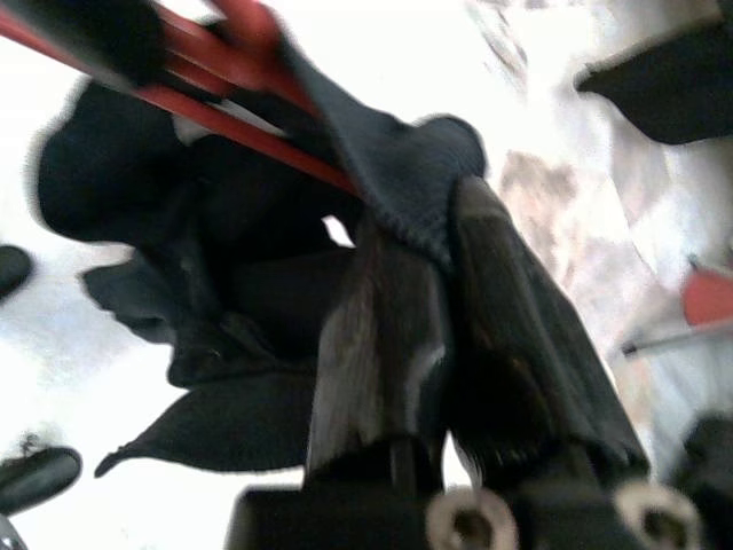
Q: Camera-to-spot at pixel <107, 525> range in m? Roughly is fine. Tell me briefly.
A: Close to 0.69 metres.
Q: Which of the spot at pixel <109, 26> or the spot at pixel <64, 415> is the shorter distance from the camera? Answer in a sentence.
A: That would be the spot at pixel <109, 26>.
Q: Say the depth of the spot at pixel <469, 237>. Report lengths in m. Roughly is fine. Tell me briefly.
A: 0.07 metres, roughly.
Q: Find the distance between the spot at pixel <187, 50> and the spot at pixel <72, 529>. Report lengths in m. Roughly is fine. Tell me briefly.
A: About 0.80 metres.
